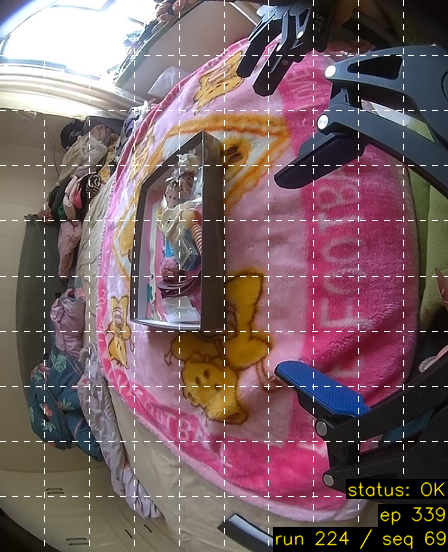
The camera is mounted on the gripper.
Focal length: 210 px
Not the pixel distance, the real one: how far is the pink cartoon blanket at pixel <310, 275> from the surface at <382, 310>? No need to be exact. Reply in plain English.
Somewhere around 81mm.
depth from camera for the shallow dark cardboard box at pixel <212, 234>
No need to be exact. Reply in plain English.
Around 257mm.
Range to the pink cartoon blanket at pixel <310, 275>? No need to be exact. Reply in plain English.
It's 198mm away.
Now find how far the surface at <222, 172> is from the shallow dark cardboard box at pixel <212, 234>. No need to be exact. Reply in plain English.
It's about 111mm.
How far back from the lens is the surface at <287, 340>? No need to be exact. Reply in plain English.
202mm or so.
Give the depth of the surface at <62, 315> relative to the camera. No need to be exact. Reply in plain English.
1013mm or so.
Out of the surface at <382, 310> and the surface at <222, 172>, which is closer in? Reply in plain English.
It looks like the surface at <382, 310> is nearer.
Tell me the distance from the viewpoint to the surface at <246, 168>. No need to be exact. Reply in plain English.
269mm from the camera.
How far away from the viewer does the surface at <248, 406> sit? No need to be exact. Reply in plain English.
211mm from the camera.
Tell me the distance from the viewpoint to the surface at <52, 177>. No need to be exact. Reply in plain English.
1610mm, roughly.
